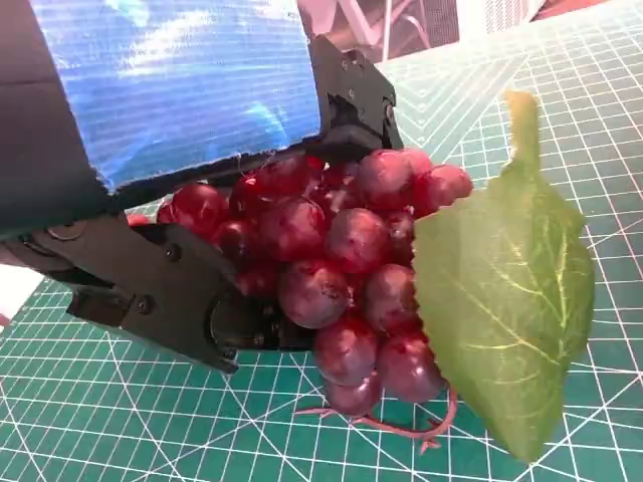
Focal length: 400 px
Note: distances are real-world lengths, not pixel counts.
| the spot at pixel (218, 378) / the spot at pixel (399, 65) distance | 10 inches. |
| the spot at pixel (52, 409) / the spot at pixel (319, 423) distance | 5 inches. |
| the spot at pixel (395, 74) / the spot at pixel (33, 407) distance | 11 inches. |
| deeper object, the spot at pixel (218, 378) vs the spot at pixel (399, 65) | The spot at pixel (399, 65). |
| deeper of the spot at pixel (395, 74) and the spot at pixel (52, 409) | The spot at pixel (395, 74). |
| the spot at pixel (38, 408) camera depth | 6 inches. |
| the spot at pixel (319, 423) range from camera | 5 inches. |
